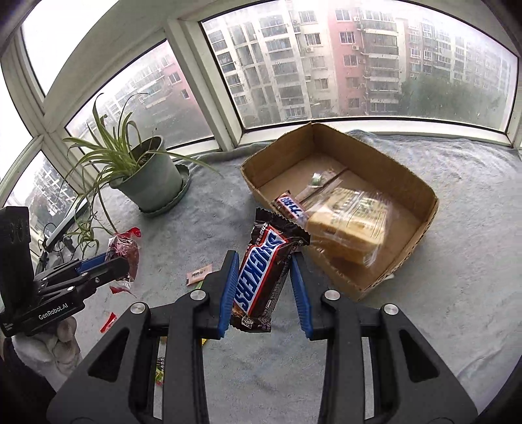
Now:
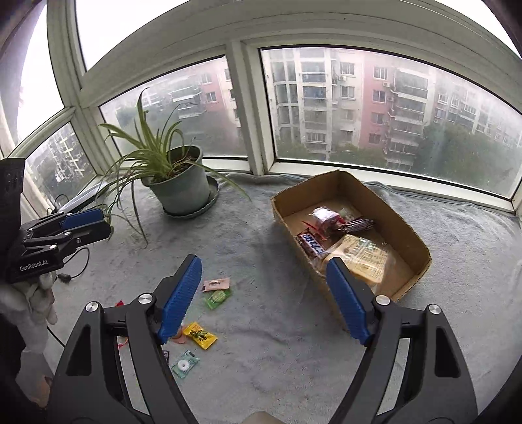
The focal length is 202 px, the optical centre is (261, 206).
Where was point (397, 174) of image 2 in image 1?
[379, 118]
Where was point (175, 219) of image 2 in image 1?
[150, 215]
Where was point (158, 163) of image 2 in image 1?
[122, 162]
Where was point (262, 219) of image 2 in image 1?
[238, 194]
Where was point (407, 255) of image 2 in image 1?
[409, 201]
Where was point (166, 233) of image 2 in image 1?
[144, 232]
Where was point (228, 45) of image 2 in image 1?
[166, 26]
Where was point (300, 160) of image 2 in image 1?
[270, 125]
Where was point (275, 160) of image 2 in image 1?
[243, 131]
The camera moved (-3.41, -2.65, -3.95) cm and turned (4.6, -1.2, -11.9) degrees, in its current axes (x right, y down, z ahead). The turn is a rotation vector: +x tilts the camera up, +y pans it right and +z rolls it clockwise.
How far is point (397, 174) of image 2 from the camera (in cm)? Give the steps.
In image 1: (379, 118)
Lens distortion: too large to triangulate
Depth by eye ≈ 40.9 cm
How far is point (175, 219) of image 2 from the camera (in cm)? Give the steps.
In image 1: (150, 215)
Lens distortion: too large to triangulate
Depth by eye ≈ 44.2 cm
